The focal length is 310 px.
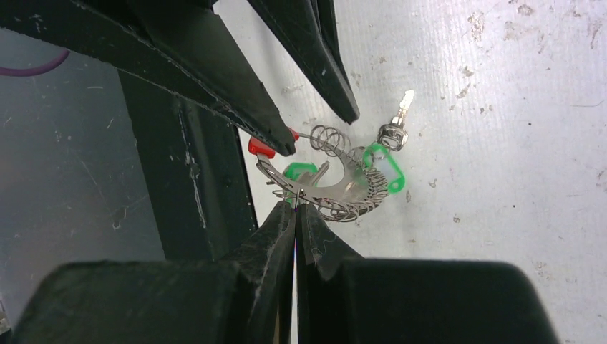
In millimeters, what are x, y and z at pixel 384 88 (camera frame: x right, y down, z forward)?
(72, -72, 270)

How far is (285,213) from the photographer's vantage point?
12.3 centimetres

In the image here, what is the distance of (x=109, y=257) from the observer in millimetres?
417

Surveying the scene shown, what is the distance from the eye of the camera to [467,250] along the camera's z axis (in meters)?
0.272

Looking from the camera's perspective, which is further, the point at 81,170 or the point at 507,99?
the point at 81,170

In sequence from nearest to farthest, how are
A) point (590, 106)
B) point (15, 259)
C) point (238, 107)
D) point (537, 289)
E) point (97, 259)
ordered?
point (238, 107) < point (590, 106) < point (537, 289) < point (97, 259) < point (15, 259)

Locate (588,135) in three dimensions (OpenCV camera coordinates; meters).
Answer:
(0.215, -0.027, 0.230)

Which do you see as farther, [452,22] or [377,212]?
[377,212]

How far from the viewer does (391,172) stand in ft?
0.920

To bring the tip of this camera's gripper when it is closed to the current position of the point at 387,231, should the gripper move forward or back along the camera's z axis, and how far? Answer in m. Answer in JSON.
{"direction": "forward", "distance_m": 0.142}

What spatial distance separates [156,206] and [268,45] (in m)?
0.230

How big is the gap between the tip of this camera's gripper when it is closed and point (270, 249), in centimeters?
6.3

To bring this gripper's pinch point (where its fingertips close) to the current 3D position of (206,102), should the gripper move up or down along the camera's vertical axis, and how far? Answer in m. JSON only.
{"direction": "up", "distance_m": 0.044}

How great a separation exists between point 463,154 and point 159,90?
313mm

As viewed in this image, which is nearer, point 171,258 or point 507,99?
point 507,99

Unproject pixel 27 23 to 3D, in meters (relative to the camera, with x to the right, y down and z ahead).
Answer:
(-0.072, -0.039, 0.081)

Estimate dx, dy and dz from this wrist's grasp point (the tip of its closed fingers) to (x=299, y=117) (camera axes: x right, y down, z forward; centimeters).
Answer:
(0.1, -7.0, 15.0)

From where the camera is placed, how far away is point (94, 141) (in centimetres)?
38.6

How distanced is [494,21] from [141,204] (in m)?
0.405

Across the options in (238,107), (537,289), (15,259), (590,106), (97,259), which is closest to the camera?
(238,107)

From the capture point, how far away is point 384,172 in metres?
0.283

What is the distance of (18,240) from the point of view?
47.5 centimetres

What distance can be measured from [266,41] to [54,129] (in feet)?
1.047

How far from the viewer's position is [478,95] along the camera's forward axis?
248 millimetres

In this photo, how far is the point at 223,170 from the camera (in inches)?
13.26

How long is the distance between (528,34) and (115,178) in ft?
1.463

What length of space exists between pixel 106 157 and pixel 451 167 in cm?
39.0
